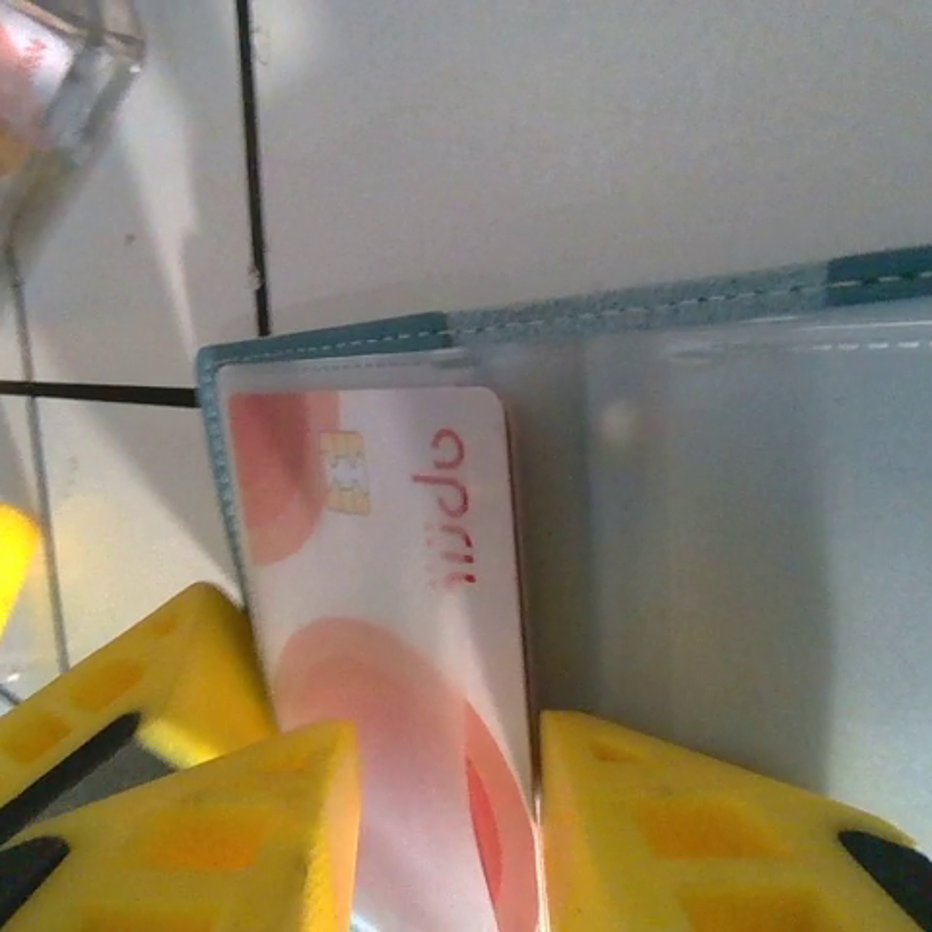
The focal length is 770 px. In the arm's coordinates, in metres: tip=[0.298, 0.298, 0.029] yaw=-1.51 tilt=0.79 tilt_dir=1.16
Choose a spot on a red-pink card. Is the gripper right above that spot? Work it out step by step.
Red-pink card: pixel (389, 583)
Where the gripper would land: (465, 744)
Gap right in the picture: about -0.011 m
Gap up in the picture: about 0.019 m
Picture right, in the arm's axes = (cos(yaw), sin(yaw)) = (cos(-1.51), sin(-1.51)) = (0.061, -0.998)
Picture up, in the arm's axes = (-sin(yaw), cos(yaw)) = (0.998, 0.061)
Move = gap right * picture right + gap up * picture up = -0.011 * (0.061, -0.998) + 0.019 * (0.998, 0.061) = (0.018, 0.012) m
Goal = tip + move = (0.298, 0.298) + (0.018, 0.012) = (0.316, 0.310) m
Distance to move = sqrt(0.018^2 + 0.012^2) = 0.022 m
Lined up (within 0.02 m)? 0.022 >= 0.02, so no
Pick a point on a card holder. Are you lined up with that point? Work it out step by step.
Card holder: pixel (818, 583)
Where the gripper would land: (465, 744)
Gap right in the picture: about 0.038 m
Gap up in the picture: about 0.026 m
Picture right, in the arm's axes = (cos(yaw), sin(yaw)) = (cos(-1.51), sin(-1.51)) = (0.061, -0.998)
Picture up, in the arm's axes = (-sin(yaw), cos(yaw)) = (0.998, 0.061)
Move = gap right * picture right + gap up * picture up = 0.038 * (0.061, -0.998) + 0.026 * (0.998, 0.061) = (0.028, -0.036) m
Goal = tip + move = (0.298, 0.298) + (0.028, -0.036) = (0.326, 0.262) m
Distance to move = sqrt(0.028^2 + (-0.036)^2) = 0.046 m
Lined up (within 0.02 m)? 0.046 >= 0.02, so no
